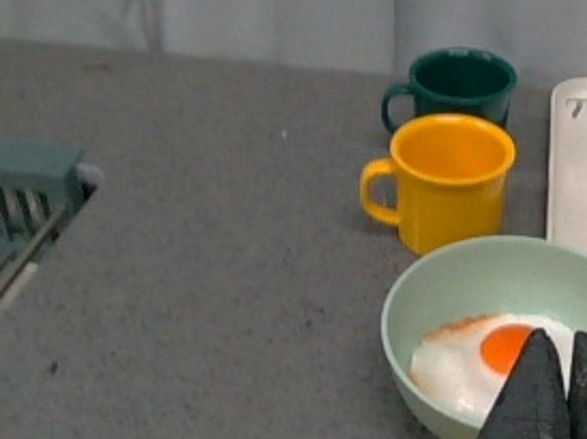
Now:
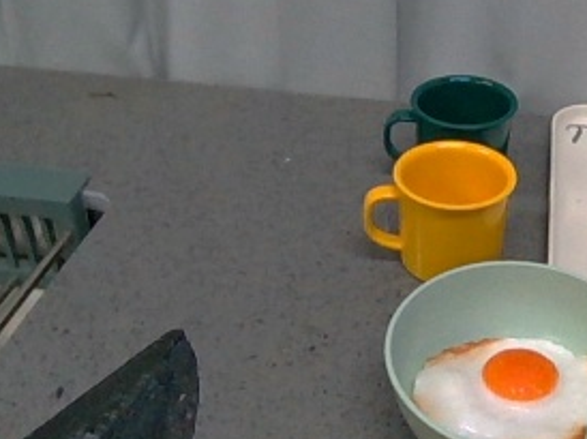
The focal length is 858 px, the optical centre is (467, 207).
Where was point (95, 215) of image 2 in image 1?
[89, 189]
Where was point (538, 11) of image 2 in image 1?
out of view
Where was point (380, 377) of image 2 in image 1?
[376, 354]
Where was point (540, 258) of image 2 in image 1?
[539, 233]
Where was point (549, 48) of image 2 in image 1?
[549, 21]
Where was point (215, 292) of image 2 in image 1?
[210, 267]
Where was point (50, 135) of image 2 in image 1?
[44, 109]
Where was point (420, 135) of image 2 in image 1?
[418, 109]
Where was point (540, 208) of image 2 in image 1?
[539, 183]
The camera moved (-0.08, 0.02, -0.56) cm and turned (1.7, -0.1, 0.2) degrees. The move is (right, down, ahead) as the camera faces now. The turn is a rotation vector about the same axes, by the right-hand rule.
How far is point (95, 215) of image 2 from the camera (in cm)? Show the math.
Match in image 1: (89, 189)
Lens distortion: small
Without the rotation = (89, 189) rotated by (-1.7, 0.1, -0.2) degrees = (91, 216)
Disparity in x = 91 - 95 = -4 px, too small to triangulate
Depth ≈ 62.6 cm
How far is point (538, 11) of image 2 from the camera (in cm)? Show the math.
Match in image 1: out of view, so can't triangulate
Depth ≈ 69.8 cm
